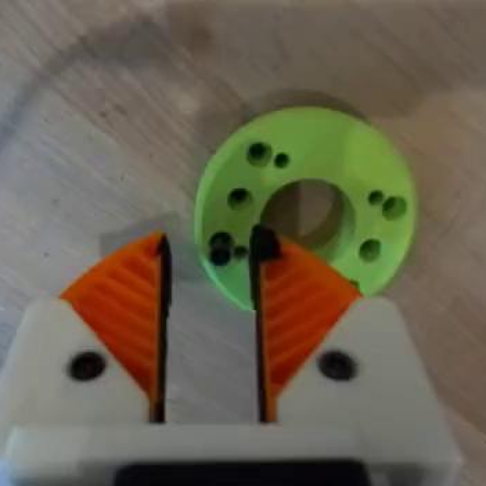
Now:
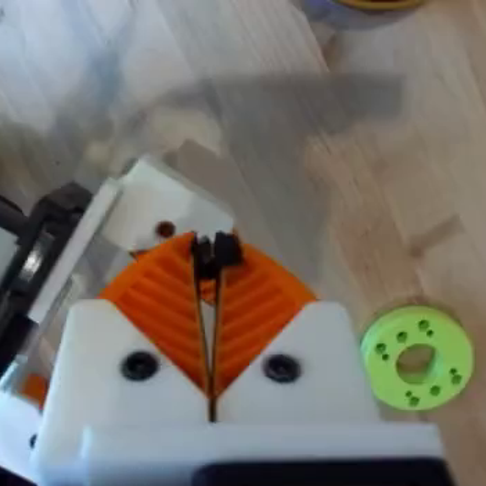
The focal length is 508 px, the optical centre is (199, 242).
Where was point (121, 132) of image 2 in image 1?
out of view
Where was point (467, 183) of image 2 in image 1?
out of view
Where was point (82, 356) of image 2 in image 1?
on the gripper
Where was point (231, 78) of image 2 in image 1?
out of view
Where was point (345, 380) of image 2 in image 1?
on the gripper
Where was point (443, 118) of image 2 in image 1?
out of view
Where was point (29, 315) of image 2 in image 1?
moved
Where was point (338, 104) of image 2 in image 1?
out of view
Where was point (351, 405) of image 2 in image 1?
on the gripper
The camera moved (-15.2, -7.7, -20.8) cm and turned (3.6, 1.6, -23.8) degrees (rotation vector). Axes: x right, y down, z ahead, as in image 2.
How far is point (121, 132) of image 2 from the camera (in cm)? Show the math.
Same point in image 1: out of view, so can't triangulate
Depth by eye ≈ 40.3 cm
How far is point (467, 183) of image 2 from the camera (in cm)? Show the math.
Same point in image 1: out of view, so can't triangulate
Depth by eye ≈ 40.5 cm
